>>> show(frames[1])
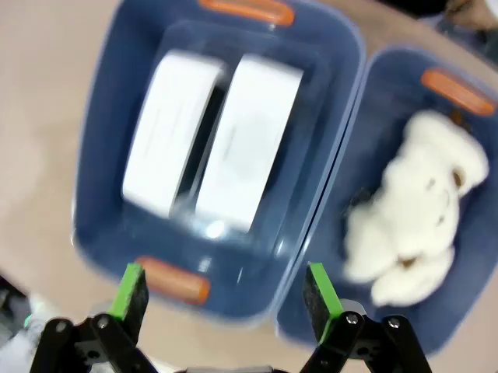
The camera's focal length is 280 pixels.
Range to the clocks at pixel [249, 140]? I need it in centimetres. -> From the viewpoint of this photo, the clocks at pixel [249, 140] are 22.9cm away.
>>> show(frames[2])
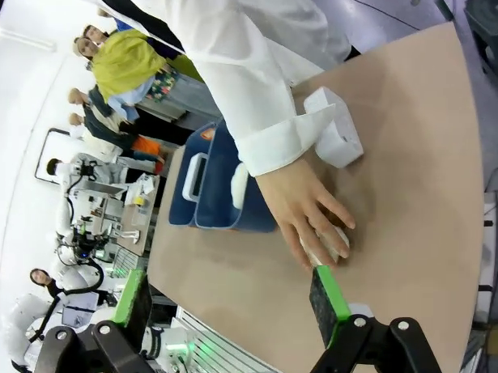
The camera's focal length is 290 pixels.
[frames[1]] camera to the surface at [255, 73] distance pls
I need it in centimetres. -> The estimated depth of the surface at [255, 73] from the camera is 21.3cm.
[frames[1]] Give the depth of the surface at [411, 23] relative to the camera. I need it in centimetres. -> The z-distance from the camera to the surface at [411, 23] is 23.0cm.
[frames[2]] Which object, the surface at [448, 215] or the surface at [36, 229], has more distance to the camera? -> When the surface at [448, 215] and the surface at [36, 229] are compared by camera distance, the farther is the surface at [36, 229].
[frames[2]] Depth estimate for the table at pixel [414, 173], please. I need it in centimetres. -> The table at pixel [414, 173] is at a depth of 36.4cm.
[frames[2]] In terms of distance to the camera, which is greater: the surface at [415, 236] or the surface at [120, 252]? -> Between the surface at [415, 236] and the surface at [120, 252], the one lying at greater depth is the surface at [120, 252].
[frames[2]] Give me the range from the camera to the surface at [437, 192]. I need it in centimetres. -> The surface at [437, 192] appears at a camera distance of 32.7cm.
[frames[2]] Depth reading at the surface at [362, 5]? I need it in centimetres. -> The surface at [362, 5] is at a depth of 182.7cm.
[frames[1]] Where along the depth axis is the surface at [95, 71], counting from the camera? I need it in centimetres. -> The surface at [95, 71] sits 19.2cm from the camera.
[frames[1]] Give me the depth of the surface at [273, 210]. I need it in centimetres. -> The distance from the camera to the surface at [273, 210] comes out to 29.1cm.
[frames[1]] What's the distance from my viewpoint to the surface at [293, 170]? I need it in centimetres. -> The camera is separated from the surface at [293, 170] by 27.7cm.
